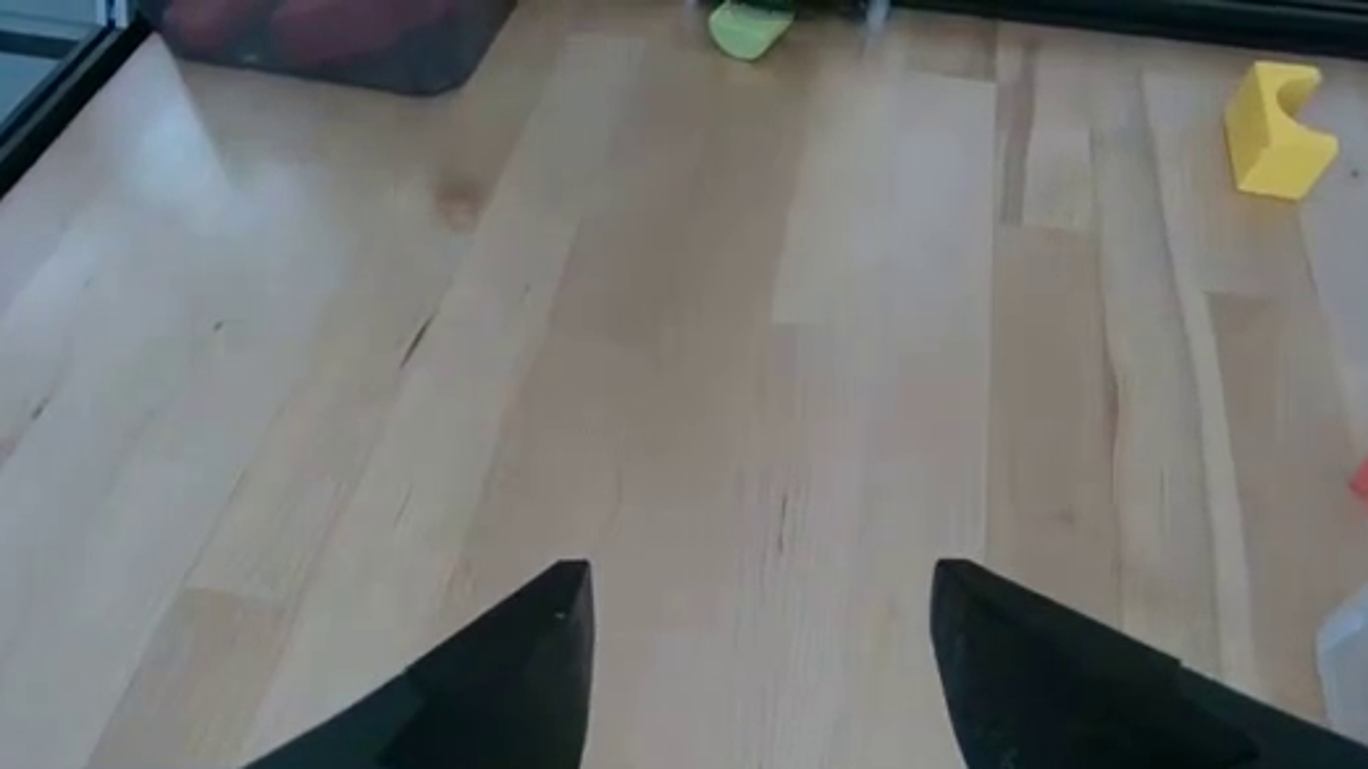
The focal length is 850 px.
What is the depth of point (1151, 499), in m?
0.323
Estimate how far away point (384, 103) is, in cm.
44.4
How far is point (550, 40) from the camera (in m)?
0.472
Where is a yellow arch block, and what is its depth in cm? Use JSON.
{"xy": [1285, 153], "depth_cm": 39.4}
